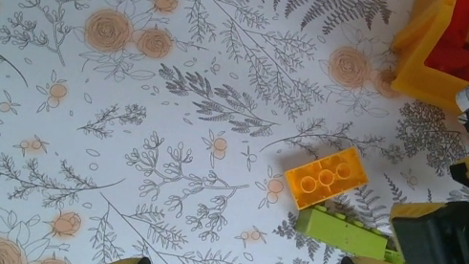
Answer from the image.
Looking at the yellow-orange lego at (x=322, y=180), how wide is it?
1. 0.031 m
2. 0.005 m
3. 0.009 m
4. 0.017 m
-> 1. 0.031 m
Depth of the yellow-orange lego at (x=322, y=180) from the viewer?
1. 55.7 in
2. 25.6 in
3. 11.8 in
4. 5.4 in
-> 3. 11.8 in
